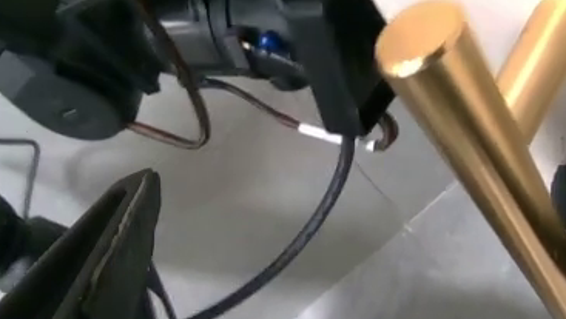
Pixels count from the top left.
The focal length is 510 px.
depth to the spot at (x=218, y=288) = 85.0 centimeters.
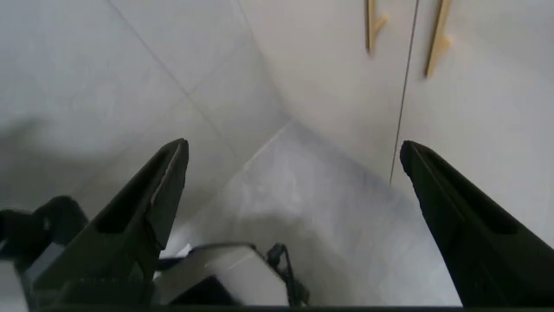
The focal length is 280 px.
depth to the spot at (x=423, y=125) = 45.6 centimeters.
